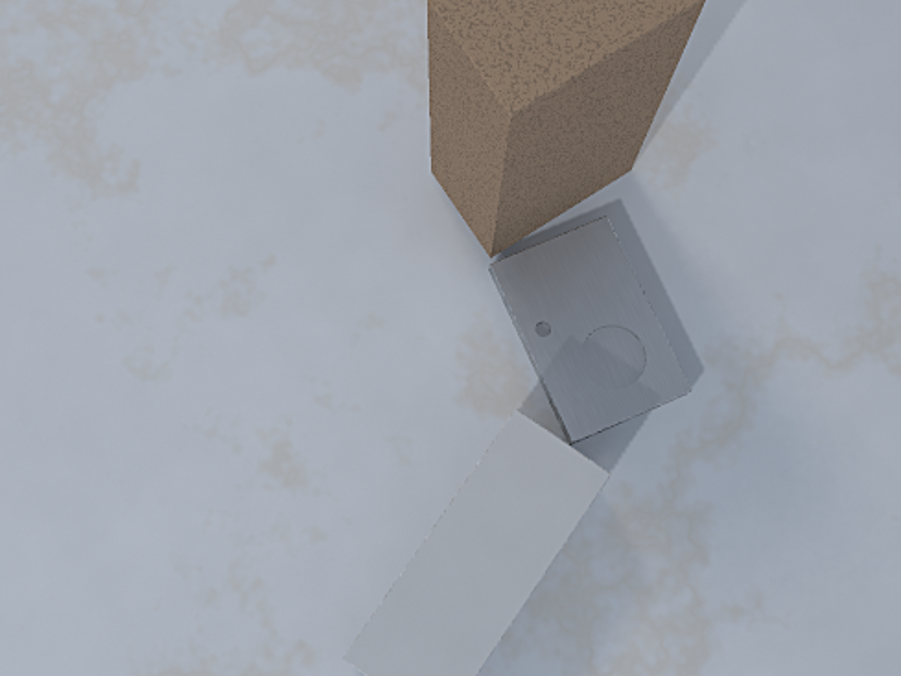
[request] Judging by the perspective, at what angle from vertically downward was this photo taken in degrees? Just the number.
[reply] 13
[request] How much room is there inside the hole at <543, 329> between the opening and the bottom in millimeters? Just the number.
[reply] 4
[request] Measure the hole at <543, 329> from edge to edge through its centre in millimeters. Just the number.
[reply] 8
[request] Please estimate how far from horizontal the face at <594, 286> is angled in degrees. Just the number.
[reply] 0
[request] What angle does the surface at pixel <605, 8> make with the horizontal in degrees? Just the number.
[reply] 0
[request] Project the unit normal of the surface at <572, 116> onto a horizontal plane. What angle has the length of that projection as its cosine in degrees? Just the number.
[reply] 0
